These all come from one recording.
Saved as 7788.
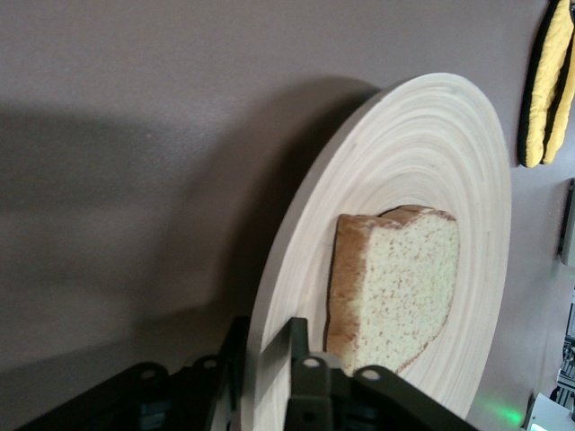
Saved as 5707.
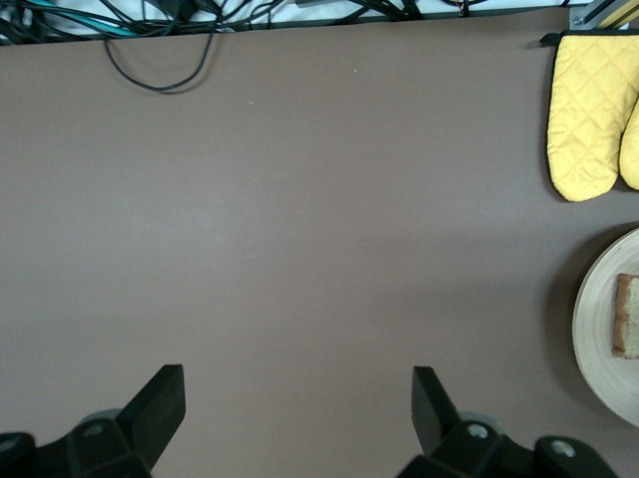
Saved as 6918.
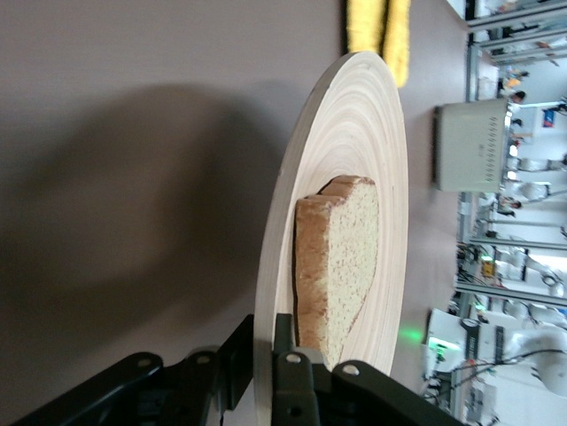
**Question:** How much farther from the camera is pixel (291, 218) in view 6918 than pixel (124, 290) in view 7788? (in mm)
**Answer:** 34 millimeters

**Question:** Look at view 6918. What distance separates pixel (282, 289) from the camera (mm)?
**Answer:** 165 millimeters

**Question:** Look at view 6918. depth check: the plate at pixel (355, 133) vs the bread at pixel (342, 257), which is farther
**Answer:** the plate

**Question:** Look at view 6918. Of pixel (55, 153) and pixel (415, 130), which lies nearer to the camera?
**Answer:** pixel (55, 153)

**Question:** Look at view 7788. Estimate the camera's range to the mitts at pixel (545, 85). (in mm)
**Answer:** 494 millimeters

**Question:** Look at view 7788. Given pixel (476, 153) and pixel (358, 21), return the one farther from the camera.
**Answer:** pixel (476, 153)

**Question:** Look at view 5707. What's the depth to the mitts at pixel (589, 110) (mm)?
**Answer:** 532 millimeters

